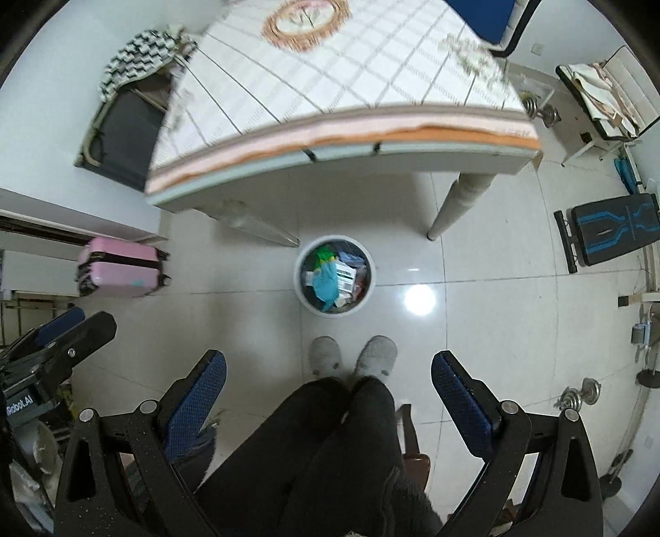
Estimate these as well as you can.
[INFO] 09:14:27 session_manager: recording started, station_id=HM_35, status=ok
Operator: Camera distance of point (x=156, y=200)?
Robot: 14.7in or so.
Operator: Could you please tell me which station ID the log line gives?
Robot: HM_35
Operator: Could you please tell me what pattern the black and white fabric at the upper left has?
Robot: A checkered pattern
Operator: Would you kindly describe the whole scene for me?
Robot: This is a wide-angle view looking down into a room with a pale tiled floor, where a person in dark trousers and light grey footwear faces a table with a patterned cover. A round white bin holding assorted items stands on the floor near their feet. Around the room there are also a pink suitcase, dumbbells and a black and blue padded board, with black gripper parts at the bottom of the view.
Operator: Assess if point (x=490, y=346) is at a larger distance from the camera than the patterned-cloth table @ (x=342, y=136). Answer yes or no.
Robot: Yes.
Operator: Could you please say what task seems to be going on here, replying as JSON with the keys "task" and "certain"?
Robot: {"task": "possibly handling a bin of rubbish on the floor", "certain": false}
Operator: Guess how far point (x=489, y=196) is from the lens.
Robot: Close to 34.5in.
Operator: What's the spatial distance between point (x=489, y=196) and the patterned-cloth table @ (x=342, y=136)?
Robot: Best guess: 35.7in.
